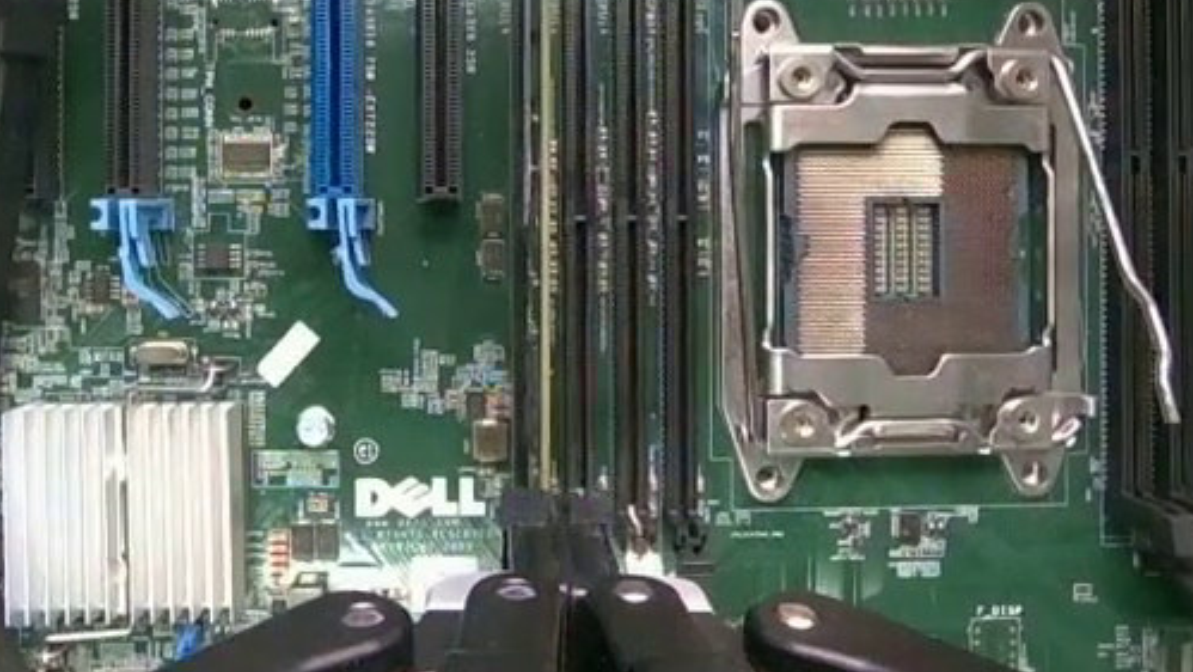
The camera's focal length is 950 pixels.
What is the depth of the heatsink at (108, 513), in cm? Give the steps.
True span ≈ 4.5 cm
Opposite edges: (2, 515), (243, 512)
Span in the image = √((243 − 2)² + (515 − 512)²) = 241 px
Depth = focal length × true span / span in the image = 950 × 4.5 / 241 = 17.7 cm
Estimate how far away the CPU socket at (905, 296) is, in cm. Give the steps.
True span ≈ 8.3 cm
Opposite edges: (901, 46), (909, 455)
Span in the image = √((909 − 901)² + (455 − 46)²) = 409 px
Depth = focal length × true span / span in the image = 950 × 8.3 / 409 = 19.3 cm
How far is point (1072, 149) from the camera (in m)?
0.195
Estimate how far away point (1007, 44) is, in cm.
19.5
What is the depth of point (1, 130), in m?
0.169
